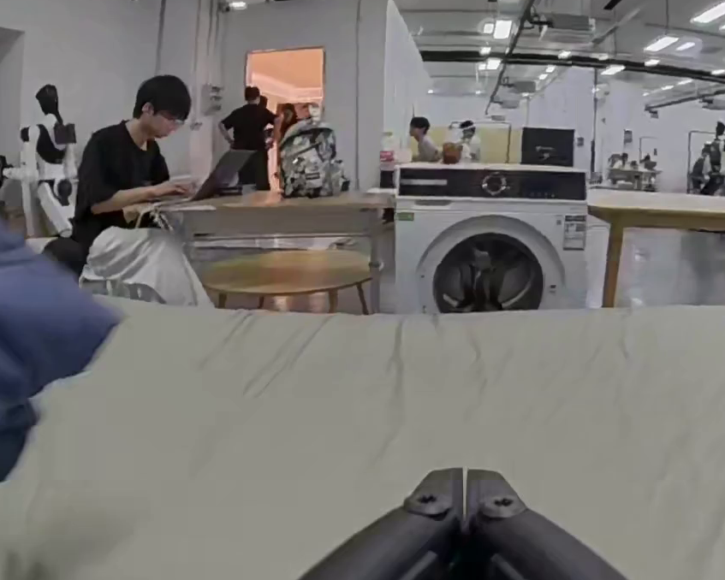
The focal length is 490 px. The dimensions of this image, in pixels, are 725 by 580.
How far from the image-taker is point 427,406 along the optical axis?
593mm

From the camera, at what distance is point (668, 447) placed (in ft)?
1.440

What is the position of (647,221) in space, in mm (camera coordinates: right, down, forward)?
(881, -212, 1324)

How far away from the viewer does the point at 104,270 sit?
1.748 metres

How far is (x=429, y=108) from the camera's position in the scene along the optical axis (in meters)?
7.939

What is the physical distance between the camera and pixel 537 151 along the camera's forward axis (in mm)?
7239

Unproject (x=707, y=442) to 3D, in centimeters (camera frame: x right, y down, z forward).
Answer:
(37.2, 17.9, 42.9)

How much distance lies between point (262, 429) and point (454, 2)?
28.071 ft

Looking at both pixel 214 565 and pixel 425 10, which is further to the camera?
pixel 425 10

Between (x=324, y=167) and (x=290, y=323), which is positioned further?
(x=324, y=167)

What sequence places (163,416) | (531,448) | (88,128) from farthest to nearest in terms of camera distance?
(88,128) > (163,416) > (531,448)

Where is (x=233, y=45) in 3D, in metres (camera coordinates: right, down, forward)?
(-1.959, -3.378, 6.254)

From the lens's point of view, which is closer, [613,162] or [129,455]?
[129,455]

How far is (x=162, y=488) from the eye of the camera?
0.449m

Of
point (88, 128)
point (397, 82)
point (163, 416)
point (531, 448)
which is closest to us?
point (531, 448)

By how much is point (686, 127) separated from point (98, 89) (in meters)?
8.236

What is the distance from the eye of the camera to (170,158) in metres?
5.919

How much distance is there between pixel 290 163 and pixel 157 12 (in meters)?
5.587

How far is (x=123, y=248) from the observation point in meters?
1.699

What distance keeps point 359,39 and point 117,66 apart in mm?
3167

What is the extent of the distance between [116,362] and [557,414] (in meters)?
0.667

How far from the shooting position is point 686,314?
0.820m

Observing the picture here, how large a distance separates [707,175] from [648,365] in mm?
6687
